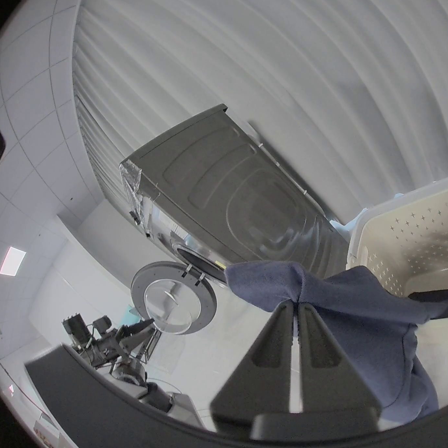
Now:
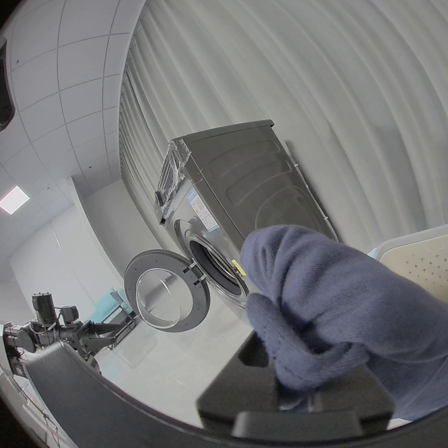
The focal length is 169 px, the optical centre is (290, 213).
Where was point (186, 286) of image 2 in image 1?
[190, 289]
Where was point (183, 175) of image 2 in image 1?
[141, 195]
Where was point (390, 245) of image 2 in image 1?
[371, 214]
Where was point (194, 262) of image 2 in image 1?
[189, 265]
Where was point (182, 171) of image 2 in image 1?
[139, 192]
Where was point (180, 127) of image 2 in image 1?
[141, 133]
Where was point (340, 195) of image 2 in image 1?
[316, 163]
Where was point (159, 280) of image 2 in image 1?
[163, 290]
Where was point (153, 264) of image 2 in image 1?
[152, 278]
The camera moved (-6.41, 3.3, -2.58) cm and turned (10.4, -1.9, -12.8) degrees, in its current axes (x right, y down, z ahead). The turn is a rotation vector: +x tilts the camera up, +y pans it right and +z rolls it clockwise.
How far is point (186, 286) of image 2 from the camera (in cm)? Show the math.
Same point in image 1: (190, 289)
Lens distortion: too large to triangulate
Depth by eye ~ 68.5 cm
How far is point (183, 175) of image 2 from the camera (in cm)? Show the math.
Same point in image 1: (141, 195)
Lens distortion: too large to triangulate
Depth by eye ~ 33.9 cm
